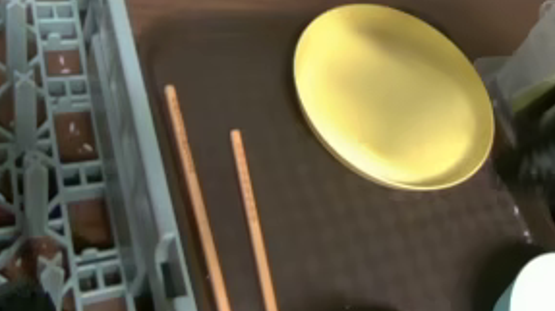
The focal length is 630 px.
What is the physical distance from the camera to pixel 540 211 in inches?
20.63

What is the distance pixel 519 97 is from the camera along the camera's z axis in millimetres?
553

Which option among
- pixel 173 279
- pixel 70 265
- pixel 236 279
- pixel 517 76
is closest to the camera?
pixel 173 279

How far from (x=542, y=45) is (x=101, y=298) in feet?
1.280

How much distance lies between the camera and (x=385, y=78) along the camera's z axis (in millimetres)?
546

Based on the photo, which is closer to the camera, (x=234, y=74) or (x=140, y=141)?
(x=140, y=141)

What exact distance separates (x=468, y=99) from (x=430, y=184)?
10.7 cm

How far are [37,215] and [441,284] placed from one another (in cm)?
27.9

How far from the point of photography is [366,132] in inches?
20.08

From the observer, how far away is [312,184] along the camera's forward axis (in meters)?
0.472

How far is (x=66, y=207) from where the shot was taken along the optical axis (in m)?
0.398

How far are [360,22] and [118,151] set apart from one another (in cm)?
26.9

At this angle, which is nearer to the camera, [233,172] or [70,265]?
[70,265]

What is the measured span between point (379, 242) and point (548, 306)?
0.134 m

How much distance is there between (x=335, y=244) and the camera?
45.5 cm

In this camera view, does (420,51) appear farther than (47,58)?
Yes

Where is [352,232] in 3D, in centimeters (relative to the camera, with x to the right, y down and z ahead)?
(5.6, 5.6, 46.4)

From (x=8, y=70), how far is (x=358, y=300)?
27.7 cm

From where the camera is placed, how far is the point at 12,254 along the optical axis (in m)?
0.375

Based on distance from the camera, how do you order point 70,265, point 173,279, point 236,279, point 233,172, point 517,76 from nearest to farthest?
point 173,279, point 70,265, point 236,279, point 233,172, point 517,76

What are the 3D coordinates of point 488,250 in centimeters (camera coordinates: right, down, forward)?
(16.7, 7.5, 49.4)

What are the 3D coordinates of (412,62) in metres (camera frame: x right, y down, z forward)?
(0.125, -0.085, 0.565)

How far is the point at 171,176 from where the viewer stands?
439 mm
